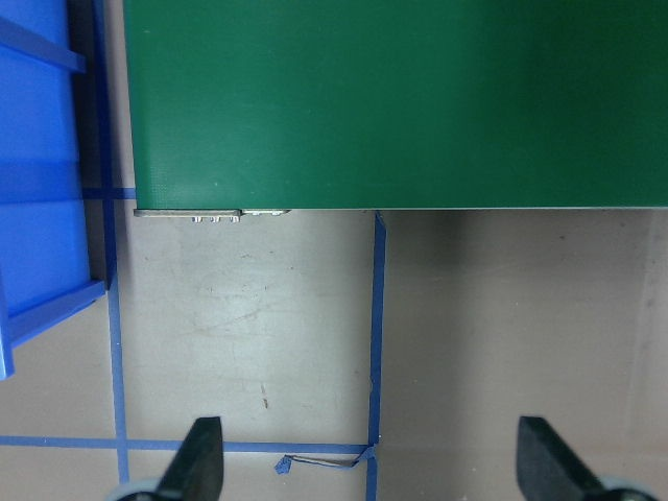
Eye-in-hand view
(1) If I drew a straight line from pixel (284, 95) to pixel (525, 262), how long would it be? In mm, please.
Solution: 253 millimetres
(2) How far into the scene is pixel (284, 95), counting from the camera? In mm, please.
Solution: 342 millimetres
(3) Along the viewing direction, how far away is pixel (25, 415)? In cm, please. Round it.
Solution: 46 centimetres
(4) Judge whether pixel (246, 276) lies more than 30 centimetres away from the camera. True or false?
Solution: true
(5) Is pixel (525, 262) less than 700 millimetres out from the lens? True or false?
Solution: true
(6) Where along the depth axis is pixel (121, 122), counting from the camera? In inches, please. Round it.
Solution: 16 inches
